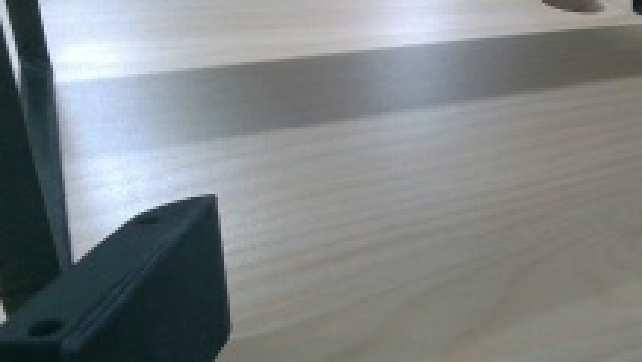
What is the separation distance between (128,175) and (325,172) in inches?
3.31

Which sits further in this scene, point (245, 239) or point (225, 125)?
point (225, 125)

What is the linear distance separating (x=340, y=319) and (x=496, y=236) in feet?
0.256

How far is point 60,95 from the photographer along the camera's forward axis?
1.202 ft

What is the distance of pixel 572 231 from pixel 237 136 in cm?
16.6

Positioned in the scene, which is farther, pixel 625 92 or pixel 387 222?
pixel 625 92

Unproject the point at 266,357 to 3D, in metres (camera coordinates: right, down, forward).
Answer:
(-0.016, 0.054, 0.200)

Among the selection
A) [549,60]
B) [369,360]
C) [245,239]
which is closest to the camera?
[369,360]

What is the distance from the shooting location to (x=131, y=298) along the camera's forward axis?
0.075 m

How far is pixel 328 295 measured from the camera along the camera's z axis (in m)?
0.224

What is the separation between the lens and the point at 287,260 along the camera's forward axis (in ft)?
0.792

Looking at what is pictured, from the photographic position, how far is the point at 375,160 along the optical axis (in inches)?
12.05

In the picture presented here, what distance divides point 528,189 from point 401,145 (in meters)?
0.069

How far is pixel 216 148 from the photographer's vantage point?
31.6cm

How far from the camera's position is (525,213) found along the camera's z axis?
268 millimetres

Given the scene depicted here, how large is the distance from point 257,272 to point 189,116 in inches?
5.30

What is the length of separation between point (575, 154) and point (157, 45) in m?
0.272

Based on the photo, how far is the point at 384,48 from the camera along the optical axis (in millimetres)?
440

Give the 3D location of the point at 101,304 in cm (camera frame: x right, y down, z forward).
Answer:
(-2.3, 1.3, 7.3)

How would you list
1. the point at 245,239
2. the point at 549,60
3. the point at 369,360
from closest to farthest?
1. the point at 369,360
2. the point at 245,239
3. the point at 549,60

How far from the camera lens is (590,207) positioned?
27.1cm

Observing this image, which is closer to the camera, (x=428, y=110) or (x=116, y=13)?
(x=428, y=110)

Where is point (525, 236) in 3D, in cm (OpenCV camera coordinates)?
(8.3, 2.3, 25.2)
